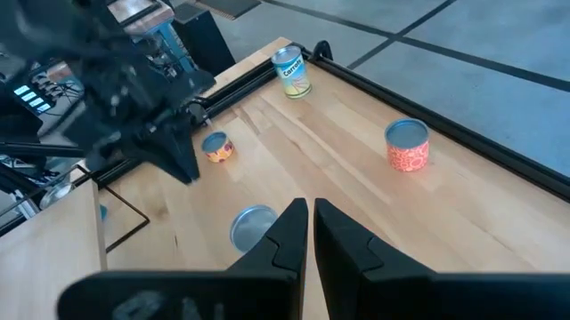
Prompt: check: width of the orange can seen at (x=216, y=145) < 90 millimeters? Return a boolean.
Response: True

Prompt: More than 40 millimeters wide: is that true of the small can seen at (x=288, y=61)? Return a boolean.
Response: True

Prompt: wondering how long the small can seen at (x=288, y=61) is
Response: 113 millimeters.

Prompt: Please report the distance between the lens and the small can seen at (x=288, y=61).
Response: 618 millimeters.

